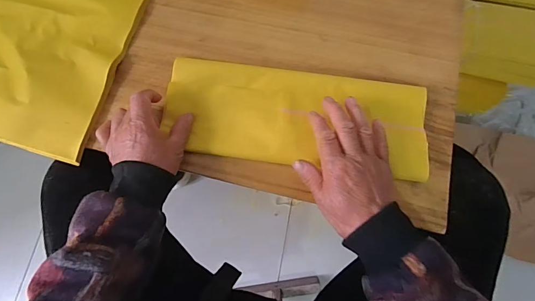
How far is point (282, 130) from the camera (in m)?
0.40
